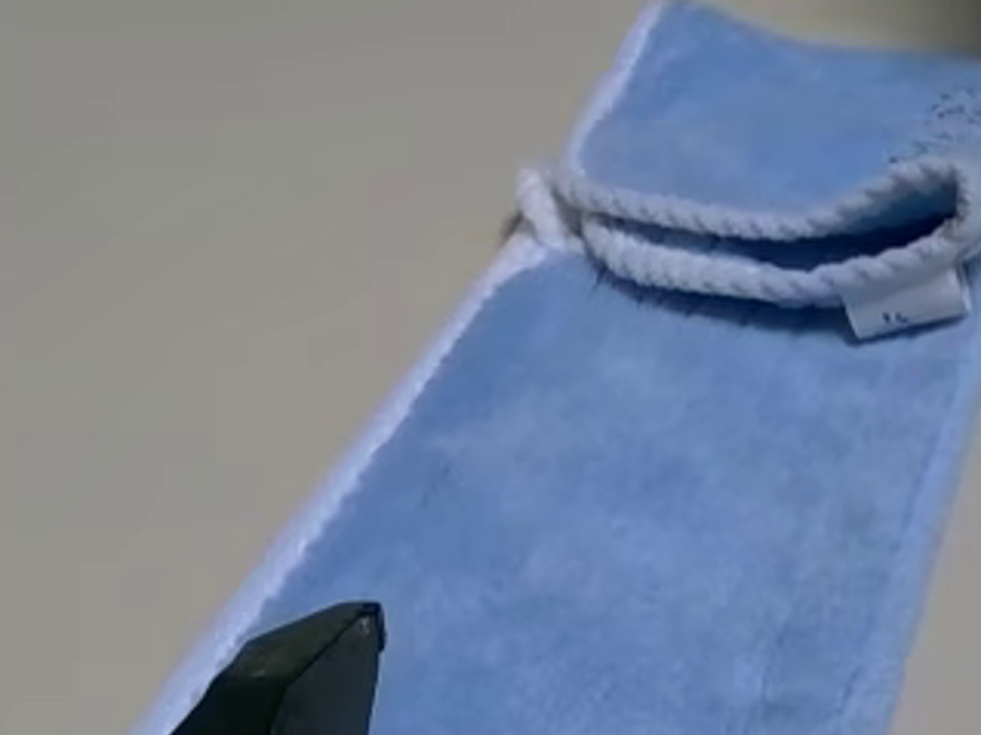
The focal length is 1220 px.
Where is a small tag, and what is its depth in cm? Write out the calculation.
Pixel: (939, 296)
Edge pixels: (851, 318), (967, 287)
Apparent size = sqrt((967 - 851)^2 + (318 - 287)^2) = 120 px
Actual size: about 2.6 cm
Distance from the camera = focal length * actual size / apparent size = 1220 * 2.6 / 120 = 26.4 cm
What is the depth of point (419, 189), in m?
0.329
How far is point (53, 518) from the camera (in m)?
0.250
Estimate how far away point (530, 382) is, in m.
0.261
